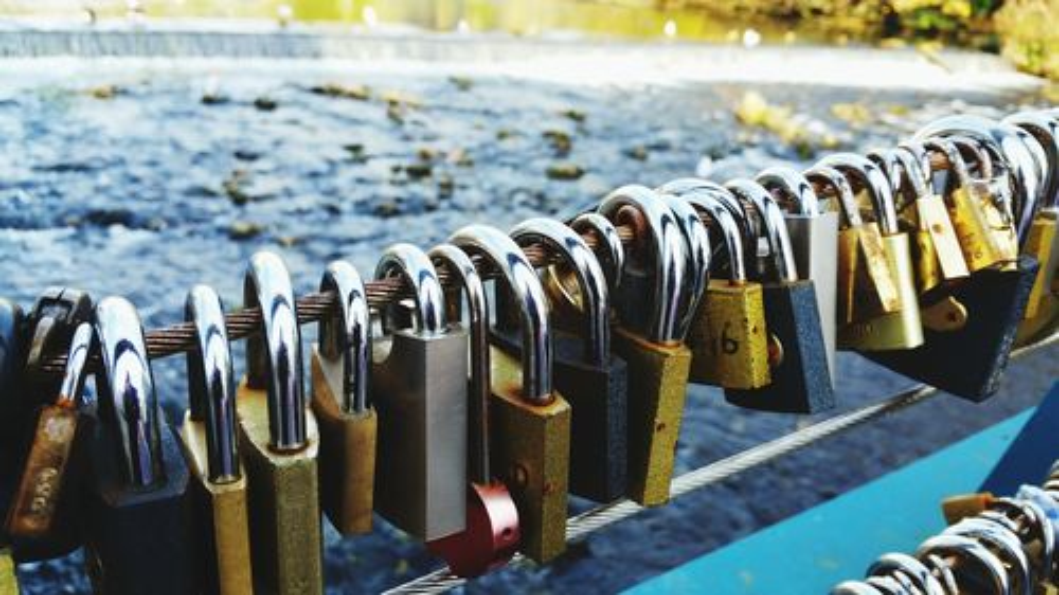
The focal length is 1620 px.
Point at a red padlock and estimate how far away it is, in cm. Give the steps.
Position in the image: (486, 490)
Opposite edges: (464, 253), (481, 574)
Apparent span = sqrt((481 - 464)**2 + (574 - 253)**2) = 321 px
True span ~ 7.3 cm
Distance = focal length * true span / apparent span = 1620 * 7.3 / 321 = 36.8 cm
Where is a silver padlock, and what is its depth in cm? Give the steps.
Position in the image: (420, 405)
Opposite edges: (414, 246), (426, 538)
Apparent span = sqrt((426 - 414)**2 + (538 - 246)**2) = 292 px
True span ~ 6.4 cm
Distance = focal length * true span / apparent span = 1620 * 6.4 / 292 = 35.5 cm
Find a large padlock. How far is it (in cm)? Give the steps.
Position in the image: (526, 399)
Opposite edges: (496, 229), (547, 560)
Apparent span = sqrt((547 - 496)**2 + (560 - 229)**2) = 335 px
True span ~ 7.6 cm
Distance = focal length * true span / apparent span = 1620 * 7.6 / 335 = 36.8 cm
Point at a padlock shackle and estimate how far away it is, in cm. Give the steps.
Position in the image: (477, 350)
Opposite edges: (458, 248), (488, 481)
Apparent span = sqrt((488 - 458)**2 + (481 - 248)**2) = 235 px
True span ~ 5.2 cm
Distance = focal length * true span / apparent span = 1620 * 5.2 / 235 = 35.8 cm
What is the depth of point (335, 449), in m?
0.35
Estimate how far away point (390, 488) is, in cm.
37.0
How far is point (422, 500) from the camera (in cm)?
36.0
